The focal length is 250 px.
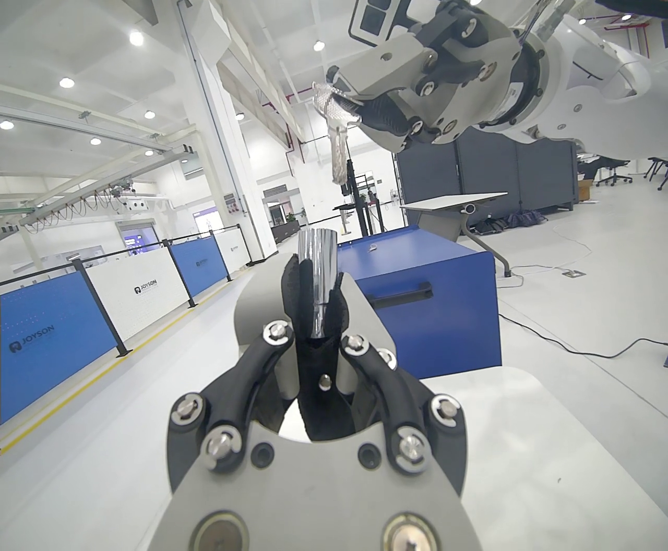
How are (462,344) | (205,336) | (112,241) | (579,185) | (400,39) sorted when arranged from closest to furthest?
(400,39), (462,344), (205,336), (579,185), (112,241)

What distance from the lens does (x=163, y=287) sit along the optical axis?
367.7 cm

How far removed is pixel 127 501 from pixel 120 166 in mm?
7236

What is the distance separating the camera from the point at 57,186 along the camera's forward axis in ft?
18.417

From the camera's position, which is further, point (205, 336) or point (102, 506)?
point (205, 336)

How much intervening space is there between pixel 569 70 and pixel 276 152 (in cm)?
874.9

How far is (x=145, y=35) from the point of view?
3600 millimetres

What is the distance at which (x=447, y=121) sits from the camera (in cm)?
16.6

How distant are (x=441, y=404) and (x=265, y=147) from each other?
29.175 feet

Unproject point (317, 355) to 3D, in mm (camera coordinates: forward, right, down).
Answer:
(111, -1, 33)

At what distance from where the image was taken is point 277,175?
7.937 metres

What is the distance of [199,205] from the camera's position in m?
6.415

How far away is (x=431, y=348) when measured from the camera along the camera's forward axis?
0.550 m

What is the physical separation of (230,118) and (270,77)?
1.938 m

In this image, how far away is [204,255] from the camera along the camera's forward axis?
4.756 metres

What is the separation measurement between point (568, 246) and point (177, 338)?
4435 millimetres

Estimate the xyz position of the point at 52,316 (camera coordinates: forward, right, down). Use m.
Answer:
(2.225, -2.563, 0.349)

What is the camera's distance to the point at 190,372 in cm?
205.5

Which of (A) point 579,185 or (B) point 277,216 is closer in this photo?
(A) point 579,185

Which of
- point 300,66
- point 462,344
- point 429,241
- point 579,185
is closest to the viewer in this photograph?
point 462,344

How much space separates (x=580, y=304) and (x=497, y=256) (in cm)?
73.9

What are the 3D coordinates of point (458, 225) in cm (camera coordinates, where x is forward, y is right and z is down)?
(218.9, 123.7, -48.3)

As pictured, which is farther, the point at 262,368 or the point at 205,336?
the point at 205,336
